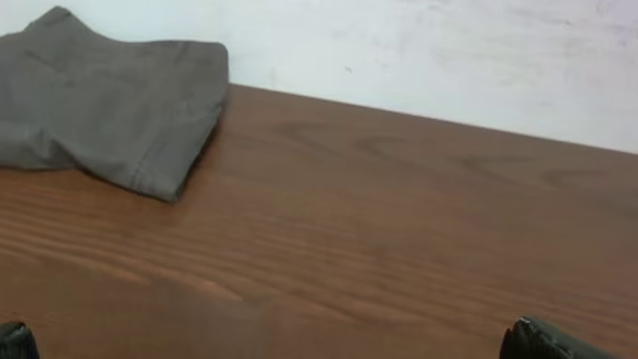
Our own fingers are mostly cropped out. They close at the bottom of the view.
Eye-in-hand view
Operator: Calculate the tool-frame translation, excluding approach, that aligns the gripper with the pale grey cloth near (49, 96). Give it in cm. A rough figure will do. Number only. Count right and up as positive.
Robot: -21, -7
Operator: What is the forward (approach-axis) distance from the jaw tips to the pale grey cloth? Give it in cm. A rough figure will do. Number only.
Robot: 38
